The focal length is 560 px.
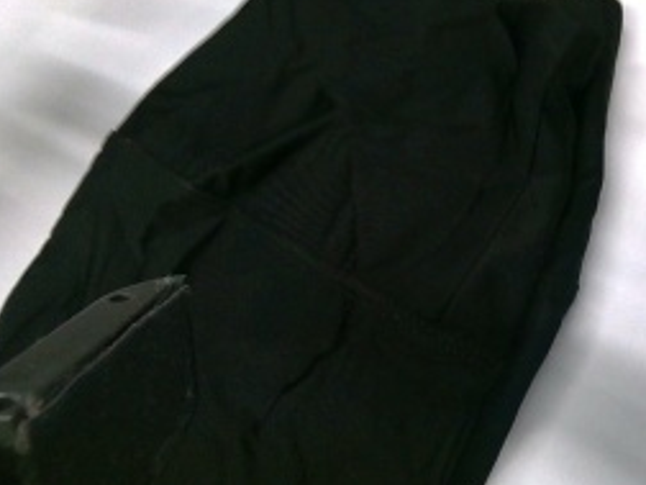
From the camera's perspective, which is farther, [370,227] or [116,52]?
[116,52]

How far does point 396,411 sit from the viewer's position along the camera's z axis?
5.61 inches

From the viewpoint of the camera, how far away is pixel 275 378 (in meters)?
0.164

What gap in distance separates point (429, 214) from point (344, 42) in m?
0.089

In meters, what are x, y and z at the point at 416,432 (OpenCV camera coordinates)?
(0.024, 0.048, 0.138)

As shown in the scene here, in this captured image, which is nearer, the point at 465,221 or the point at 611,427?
the point at 611,427

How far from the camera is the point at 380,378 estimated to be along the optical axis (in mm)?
147

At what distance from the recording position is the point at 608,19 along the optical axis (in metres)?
0.162

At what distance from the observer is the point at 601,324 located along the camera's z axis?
13.7cm

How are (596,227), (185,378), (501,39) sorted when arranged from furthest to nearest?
(501,39), (596,227), (185,378)

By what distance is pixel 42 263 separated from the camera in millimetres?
234

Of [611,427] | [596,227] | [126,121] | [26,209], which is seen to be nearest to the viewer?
[611,427]

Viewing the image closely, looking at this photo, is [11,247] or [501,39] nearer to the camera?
[501,39]

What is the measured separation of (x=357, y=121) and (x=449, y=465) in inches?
4.45

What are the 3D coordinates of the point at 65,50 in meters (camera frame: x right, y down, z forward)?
(-0.133, -0.101, 0.318)

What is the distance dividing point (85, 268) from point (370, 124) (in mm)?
117

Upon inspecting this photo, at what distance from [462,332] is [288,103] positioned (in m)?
0.112

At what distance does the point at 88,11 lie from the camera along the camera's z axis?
326 millimetres

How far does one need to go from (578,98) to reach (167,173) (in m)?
0.144

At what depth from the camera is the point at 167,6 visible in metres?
0.295

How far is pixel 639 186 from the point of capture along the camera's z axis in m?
0.148

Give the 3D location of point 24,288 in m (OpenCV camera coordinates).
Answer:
(-0.113, 0.018, 0.233)

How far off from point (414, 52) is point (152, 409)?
0.517 feet
